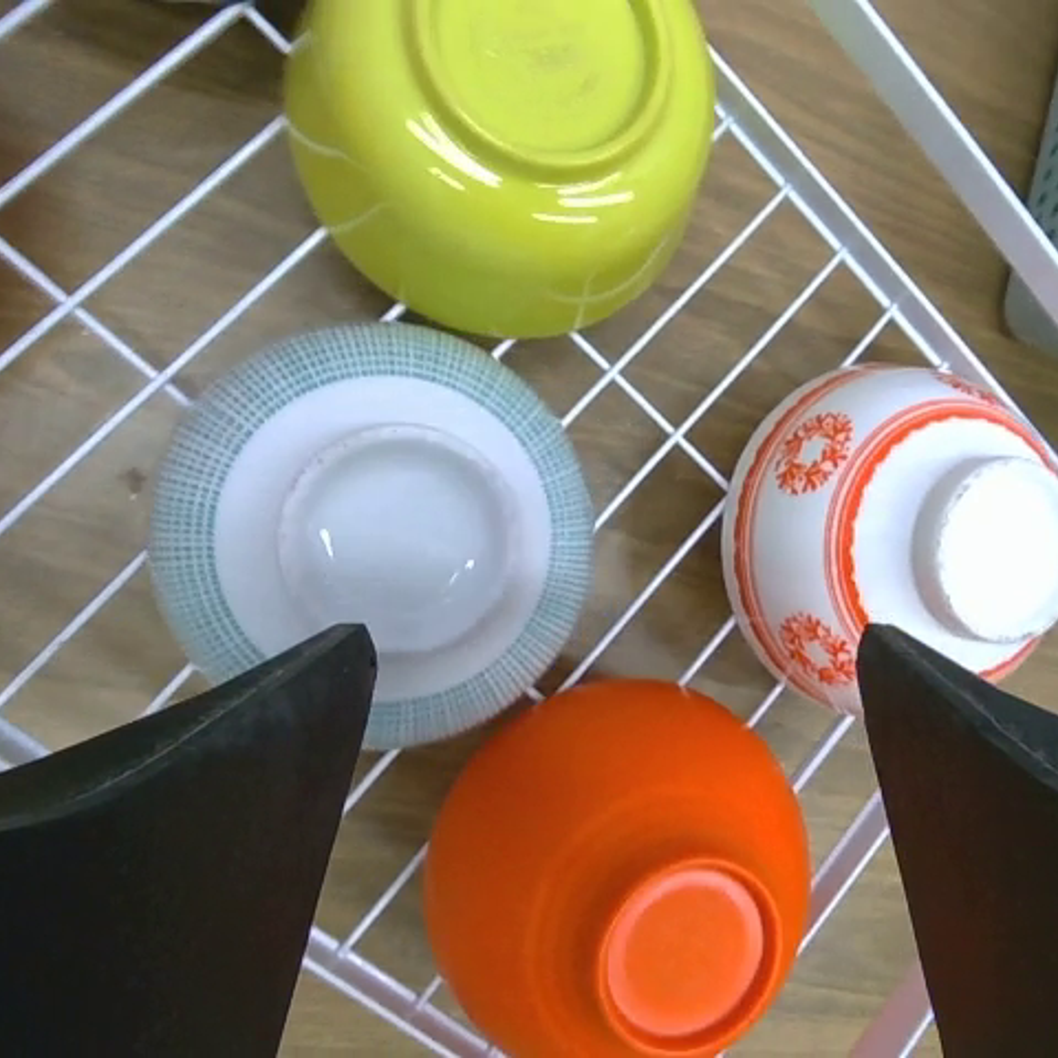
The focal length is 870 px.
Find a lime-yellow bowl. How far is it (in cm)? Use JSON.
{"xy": [501, 144], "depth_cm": 18.6}
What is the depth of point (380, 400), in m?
0.186
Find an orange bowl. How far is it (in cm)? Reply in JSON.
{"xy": [611, 871], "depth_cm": 19.8}
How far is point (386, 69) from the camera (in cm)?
18.3
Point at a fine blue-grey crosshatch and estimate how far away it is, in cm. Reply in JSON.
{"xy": [366, 530], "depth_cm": 17.4}
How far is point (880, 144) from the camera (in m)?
0.332
